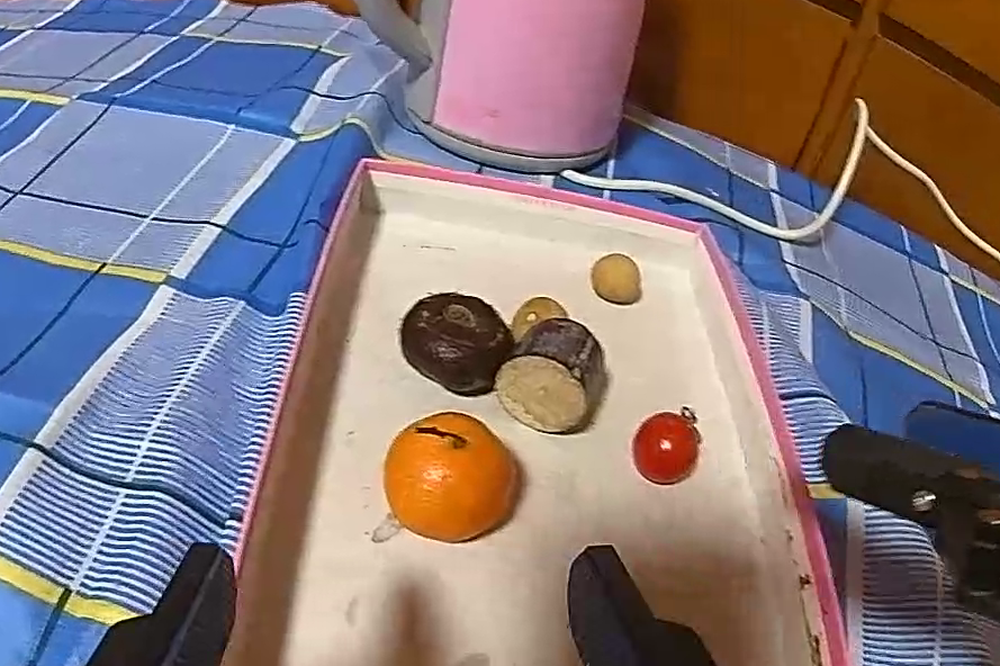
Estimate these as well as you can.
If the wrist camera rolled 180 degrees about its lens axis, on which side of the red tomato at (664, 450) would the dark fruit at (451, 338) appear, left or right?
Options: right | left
right
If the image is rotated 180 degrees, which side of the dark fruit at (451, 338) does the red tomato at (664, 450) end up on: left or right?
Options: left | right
left
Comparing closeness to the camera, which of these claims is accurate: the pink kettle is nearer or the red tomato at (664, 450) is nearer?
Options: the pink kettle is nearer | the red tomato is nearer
the red tomato is nearer
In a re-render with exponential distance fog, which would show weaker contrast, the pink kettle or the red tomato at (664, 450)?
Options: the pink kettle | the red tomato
the pink kettle
